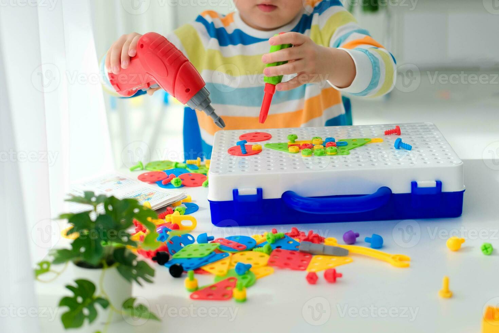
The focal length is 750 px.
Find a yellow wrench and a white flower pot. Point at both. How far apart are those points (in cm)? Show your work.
Yellow wrench: pixel (372, 253), depth ≈ 77.7 cm
White flower pot: pixel (109, 287), depth ≈ 67.4 cm
Offset across the image ≈ 25.3 cm
Depth offset = 77.7 − 67.4 = 10.3 cm
Straight-line distance = √(offset across the image² + depth offset²) = √(25.3² + 10.3²) = 27.3 cm
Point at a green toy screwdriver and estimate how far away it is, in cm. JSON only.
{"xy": [271, 82], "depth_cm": 91.0}
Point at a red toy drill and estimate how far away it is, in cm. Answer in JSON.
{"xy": [164, 74], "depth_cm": 90.1}
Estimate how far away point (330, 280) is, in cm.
73.5
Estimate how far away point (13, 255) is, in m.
0.70
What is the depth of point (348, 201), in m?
0.82
